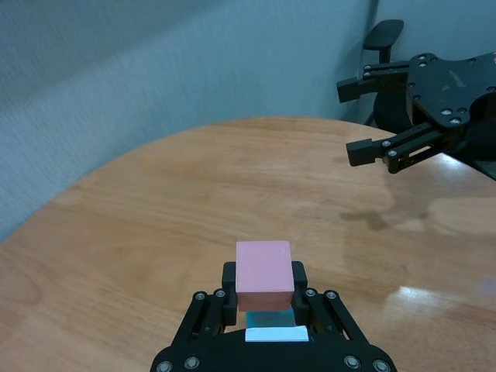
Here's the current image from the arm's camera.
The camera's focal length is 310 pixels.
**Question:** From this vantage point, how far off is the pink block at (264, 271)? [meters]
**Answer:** Looks like 0.162m.

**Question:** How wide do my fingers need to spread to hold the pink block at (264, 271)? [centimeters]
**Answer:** Best guess: 2.9cm.

